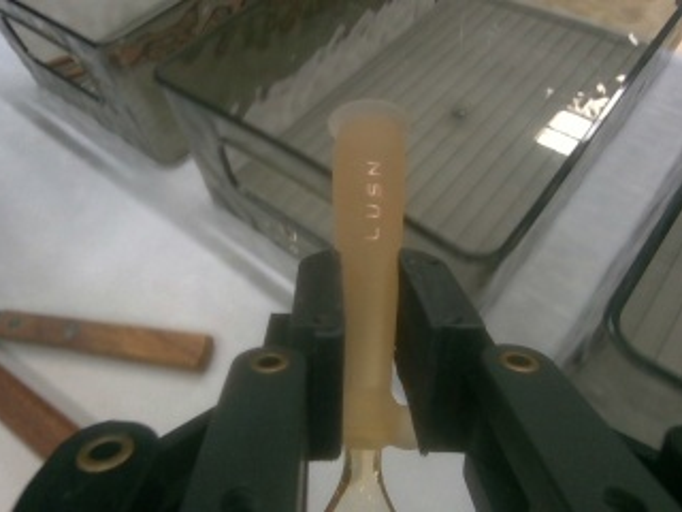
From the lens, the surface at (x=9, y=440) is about 7.2 inches away.
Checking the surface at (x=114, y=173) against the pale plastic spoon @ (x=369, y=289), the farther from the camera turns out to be the surface at (x=114, y=173).
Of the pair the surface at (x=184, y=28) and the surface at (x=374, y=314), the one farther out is the surface at (x=184, y=28).
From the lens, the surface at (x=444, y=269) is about 3.6 inches away.
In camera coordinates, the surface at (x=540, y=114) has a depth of 10.5 inches.
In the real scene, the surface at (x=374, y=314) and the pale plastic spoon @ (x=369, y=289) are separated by 0.2 inches, point to point.
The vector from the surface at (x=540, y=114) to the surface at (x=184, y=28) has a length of 7.7 inches.
